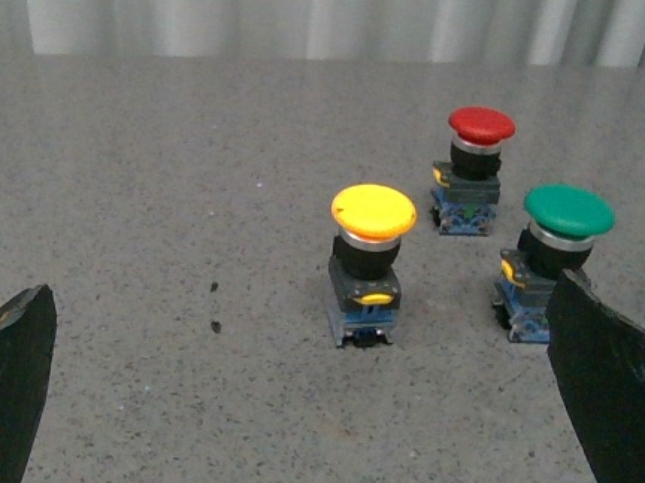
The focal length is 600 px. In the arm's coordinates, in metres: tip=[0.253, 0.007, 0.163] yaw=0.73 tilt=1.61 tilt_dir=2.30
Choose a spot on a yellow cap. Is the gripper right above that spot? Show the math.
Yellow cap: at (368, 210)
Going straight down, the gripper lands: below the picture
Gap right in the picture ~ 0.054 m
Gap up in the picture ~ 0.152 m
Picture right, in the arm's axes = (cos(yaw), sin(yaw)) = (cos(0.73), sin(0.73)) = (0.745, 0.667)
Picture up, in the arm's axes = (-sin(yaw), cos(yaw)) = (-0.667, 0.745)
Move = gap right * picture right + gap up * picture up = 0.054 * (0.745, 0.667) + 0.152 * (-0.667, 0.745) = (-0.061, 0.149) m
Target = tip + move = (0.253, 0.007) + (-0.061, 0.149) = (0.192, 0.156) m
Distance to move = sqrt((-0.061)**2 + 0.149**2) = 0.161 m
Lined up (within 0.02 m)? 0.161 >= 0.02, so no
